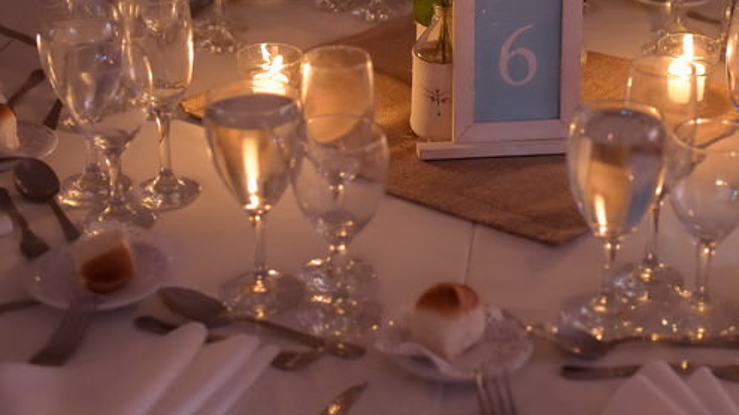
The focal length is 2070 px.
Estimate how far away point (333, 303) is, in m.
1.618
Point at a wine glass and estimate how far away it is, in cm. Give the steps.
Position in the image: (612, 194)
Edge pixels: (597, 338), (621, 102)
Span in pixels = sqrt((621 - 597)^2 + (338 - 102)^2) = 237 px
Physical span ≈ 17.7 cm
Depth = focal length * physical span / span in pixels = 2070 * 17.7 / 237 = 154.6 cm
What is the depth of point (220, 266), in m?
1.684
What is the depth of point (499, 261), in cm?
170.0
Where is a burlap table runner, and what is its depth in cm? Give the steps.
Position in the image: (476, 178)
Edge pixels: (339, 41), (584, 223)
Span in pixels = sqrt((584 - 339)^2 + (223 - 41)^2) = 305 px
Physical span ≈ 27.0 cm
Depth = focal length * physical span / span in pixels = 2070 * 27.0 / 305 = 183.2 cm
